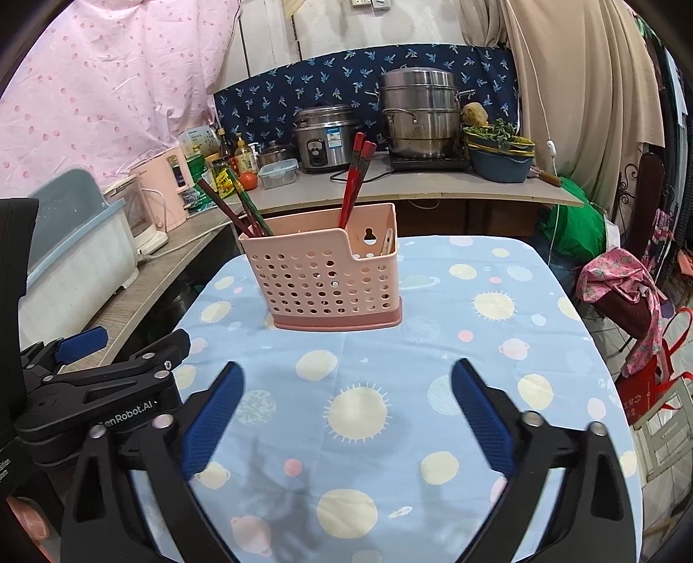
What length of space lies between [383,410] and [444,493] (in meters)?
0.109

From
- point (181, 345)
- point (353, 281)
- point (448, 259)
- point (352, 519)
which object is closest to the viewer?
point (181, 345)

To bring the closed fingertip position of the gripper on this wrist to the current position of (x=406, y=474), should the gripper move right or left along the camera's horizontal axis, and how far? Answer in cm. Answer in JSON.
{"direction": "right", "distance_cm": 5.1}

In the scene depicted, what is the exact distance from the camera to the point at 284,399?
0.938ft

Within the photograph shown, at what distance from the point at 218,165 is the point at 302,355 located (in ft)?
3.283

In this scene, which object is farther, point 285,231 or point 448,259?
point 448,259

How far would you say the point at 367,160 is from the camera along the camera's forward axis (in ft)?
0.888

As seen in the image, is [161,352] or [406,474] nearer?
[161,352]

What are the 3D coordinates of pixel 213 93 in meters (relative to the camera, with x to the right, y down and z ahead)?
(-0.690, -1.009, 0.960)

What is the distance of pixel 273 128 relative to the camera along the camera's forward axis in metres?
1.111

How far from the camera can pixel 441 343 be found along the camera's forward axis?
0.311m

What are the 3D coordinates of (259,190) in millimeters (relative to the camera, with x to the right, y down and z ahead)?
(-331, -371, 908)

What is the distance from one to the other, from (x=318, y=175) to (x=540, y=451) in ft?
3.358

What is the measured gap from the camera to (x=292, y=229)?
347mm

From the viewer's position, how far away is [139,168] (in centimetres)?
54.3

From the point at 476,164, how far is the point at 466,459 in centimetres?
84.0

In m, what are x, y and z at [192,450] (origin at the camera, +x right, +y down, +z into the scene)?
(-0.049, 0.050, 0.063)

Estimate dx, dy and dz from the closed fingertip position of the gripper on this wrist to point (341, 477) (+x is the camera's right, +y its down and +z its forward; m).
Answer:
(-0.008, 0.137, 0.078)

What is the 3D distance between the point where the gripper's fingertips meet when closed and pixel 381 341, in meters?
0.208

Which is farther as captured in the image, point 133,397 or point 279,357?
point 279,357

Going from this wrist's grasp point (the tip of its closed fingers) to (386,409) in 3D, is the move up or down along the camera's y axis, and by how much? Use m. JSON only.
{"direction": "down", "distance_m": 0.086}

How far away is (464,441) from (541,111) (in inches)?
48.62

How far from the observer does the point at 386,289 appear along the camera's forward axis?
321mm

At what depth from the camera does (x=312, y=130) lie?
0.845 metres

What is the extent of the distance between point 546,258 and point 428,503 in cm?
101.1

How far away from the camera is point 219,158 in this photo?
1.004 meters

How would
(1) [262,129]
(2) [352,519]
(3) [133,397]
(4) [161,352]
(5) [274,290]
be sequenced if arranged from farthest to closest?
(1) [262,129] → (5) [274,290] → (2) [352,519] → (4) [161,352] → (3) [133,397]
